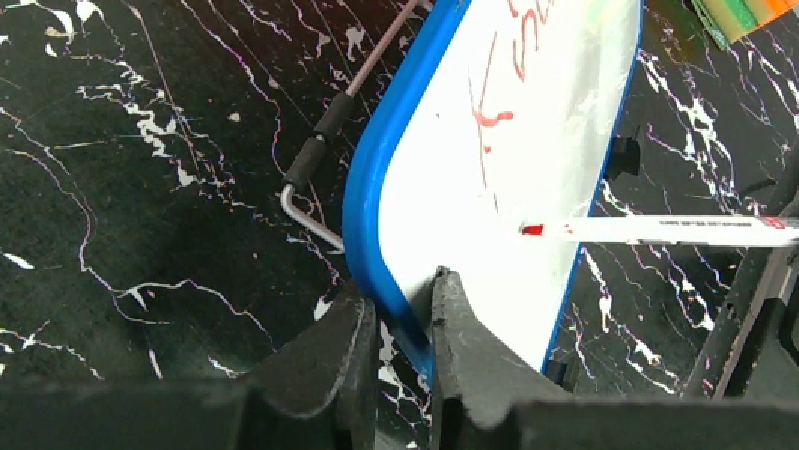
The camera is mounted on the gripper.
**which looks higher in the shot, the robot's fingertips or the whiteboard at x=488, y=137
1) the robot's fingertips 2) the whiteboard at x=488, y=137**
2

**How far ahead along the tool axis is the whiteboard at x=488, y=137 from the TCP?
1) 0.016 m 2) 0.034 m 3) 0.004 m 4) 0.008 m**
2

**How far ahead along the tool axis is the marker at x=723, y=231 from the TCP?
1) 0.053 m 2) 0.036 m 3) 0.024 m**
2

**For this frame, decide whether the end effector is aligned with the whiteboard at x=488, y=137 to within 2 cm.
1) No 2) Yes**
1

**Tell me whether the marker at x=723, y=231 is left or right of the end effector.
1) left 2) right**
2

